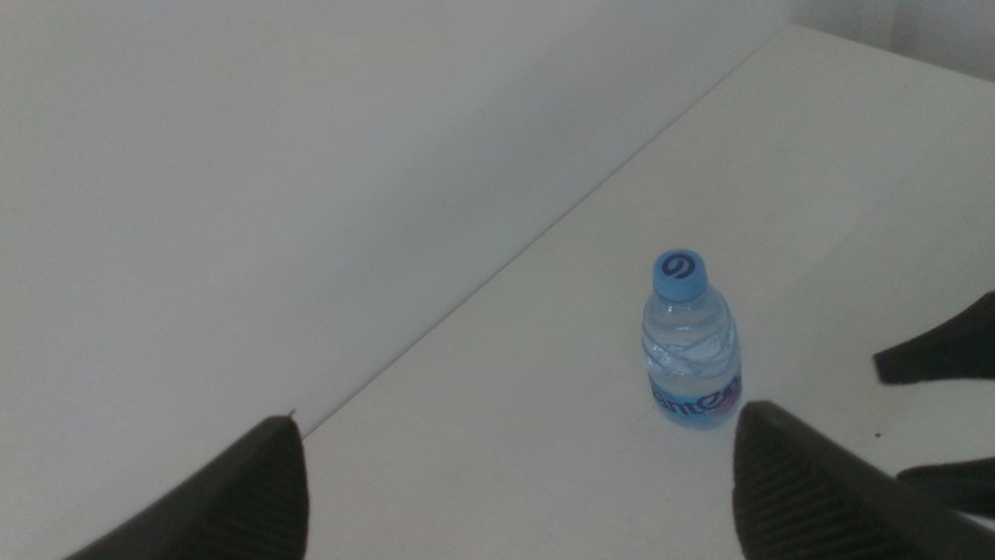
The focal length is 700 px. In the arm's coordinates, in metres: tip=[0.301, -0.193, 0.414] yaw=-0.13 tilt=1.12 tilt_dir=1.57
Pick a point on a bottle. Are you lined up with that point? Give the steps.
Bottle: pixel (692, 343)
Going straight down, the gripper lands: below the image
Offset right in the image ~ 0.046 m
Offset up in the image ~ 0.200 m
Image right, in the arm's axes = (cos(yaw), sin(yaw)) = (cos(-0.13), sin(-0.13)) = (0.992, -0.130)
Image up, in the arm's axes = (-sin(yaw), cos(yaw)) = (0.130, 0.992)
Move = offset right * image right + offset up * image up = 0.046 * (0.992, -0.130) + 0.200 * (0.130, 0.992) = (0.072, 0.192) m
New position = tip + move = (0.301, -0.193) + (0.072, 0.192) = (0.373, -0.001) m
Length of the move = sqrt(0.072**2 + 0.192**2) = 0.205 m
Lined up (within 0.02 m)? 0.205 >= 0.02, so no
